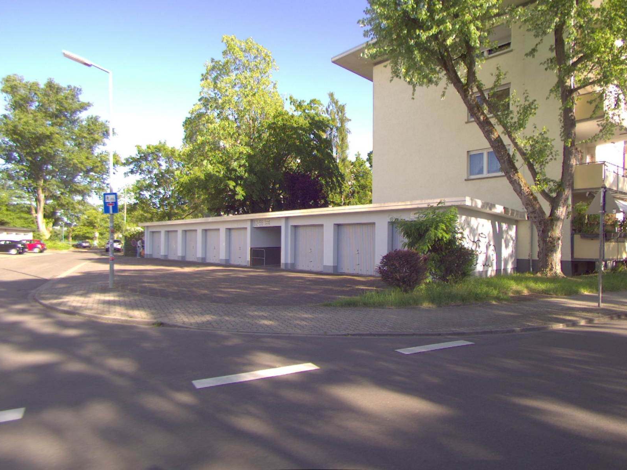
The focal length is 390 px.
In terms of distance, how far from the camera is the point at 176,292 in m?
10.1

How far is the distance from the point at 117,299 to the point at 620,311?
1191cm

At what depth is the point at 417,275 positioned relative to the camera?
31.8 ft

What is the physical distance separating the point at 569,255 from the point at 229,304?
14.6m

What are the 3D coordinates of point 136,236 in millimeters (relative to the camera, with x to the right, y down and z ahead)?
(-16109, 136, 35510)

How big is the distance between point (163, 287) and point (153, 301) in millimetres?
2365

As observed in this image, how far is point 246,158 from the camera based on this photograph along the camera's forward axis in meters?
30.4

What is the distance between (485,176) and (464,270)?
856cm

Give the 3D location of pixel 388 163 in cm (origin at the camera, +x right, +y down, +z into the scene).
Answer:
(437, -400, 2240)

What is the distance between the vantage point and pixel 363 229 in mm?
16394

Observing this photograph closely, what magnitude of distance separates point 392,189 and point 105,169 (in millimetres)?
52909

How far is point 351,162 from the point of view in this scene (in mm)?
54137

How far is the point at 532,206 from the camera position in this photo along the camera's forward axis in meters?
14.4

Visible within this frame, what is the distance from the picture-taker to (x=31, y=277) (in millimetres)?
14426

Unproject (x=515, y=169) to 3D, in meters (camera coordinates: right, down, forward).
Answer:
(7.55, -2.34, 14.32)

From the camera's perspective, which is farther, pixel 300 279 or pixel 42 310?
pixel 300 279

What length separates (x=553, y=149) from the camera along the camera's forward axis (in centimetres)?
1423

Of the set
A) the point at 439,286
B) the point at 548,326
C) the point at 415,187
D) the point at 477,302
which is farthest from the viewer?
the point at 415,187

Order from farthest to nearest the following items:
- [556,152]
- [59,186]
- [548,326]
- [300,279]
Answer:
[59,186] > [556,152] > [300,279] > [548,326]

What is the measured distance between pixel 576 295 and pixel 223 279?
36.5 feet

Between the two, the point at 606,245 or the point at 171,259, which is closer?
the point at 606,245

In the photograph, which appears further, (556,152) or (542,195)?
(556,152)

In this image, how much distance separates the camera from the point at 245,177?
28.3 metres
